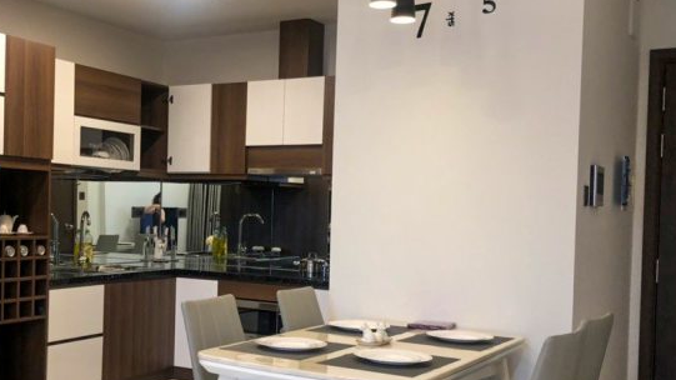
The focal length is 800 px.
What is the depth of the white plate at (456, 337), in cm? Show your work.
Edge pixels: (426, 334), (495, 339)
Physical size: about 27.0 cm
Apparent size = sqrt((495 - 426)^2 + (339 - 334)^2) = 69 px
Distance = focal length * physical size / apparent size = 800 * 27.0 / 69 = 313.0 cm
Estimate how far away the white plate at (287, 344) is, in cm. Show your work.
Edge pixels: (255, 342), (326, 346)
Physical size: about 24.9 cm
Apparent size = sqrt((326 - 255)^2 + (346 - 342)^2) = 71 px
Distance = focal length * physical size / apparent size = 800 * 24.9 / 71 = 280.6 cm
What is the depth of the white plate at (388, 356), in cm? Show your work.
Edge pixels: (353, 354), (432, 359)
Physical size: about 25.9 cm
Apparent size = sqrt((432 - 353)^2 + (359 - 354)^2) = 79 px
Distance = focal length * physical size / apparent size = 800 * 25.9 / 79 = 262.3 cm
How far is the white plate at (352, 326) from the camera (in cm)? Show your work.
Edge pixels: (327, 325), (386, 325)
Physical size: about 24.6 cm
Apparent size = 386 - 327 = 59 px
Distance = focal length * physical size / apparent size = 800 * 24.6 / 59 = 333.6 cm
